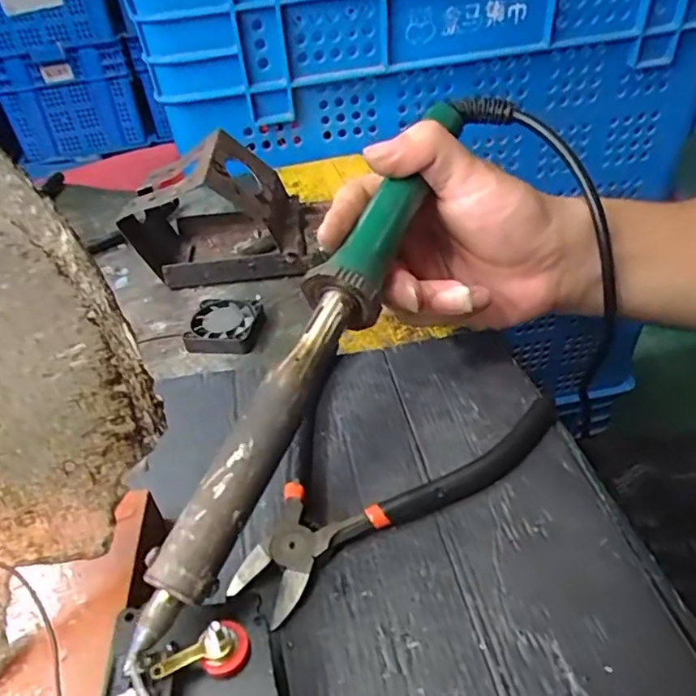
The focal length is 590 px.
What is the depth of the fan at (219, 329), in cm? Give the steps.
Edge pixels: (189, 325), (263, 324)
Physical size ≈ 4.5 cm
Size in pixels = √((263 − 189)² + (325 − 324)²) = 74 px
Depth = focal length × physical size ÷ size in pixels = 590 × 4.5 ÷ 74 = 35.9 cm
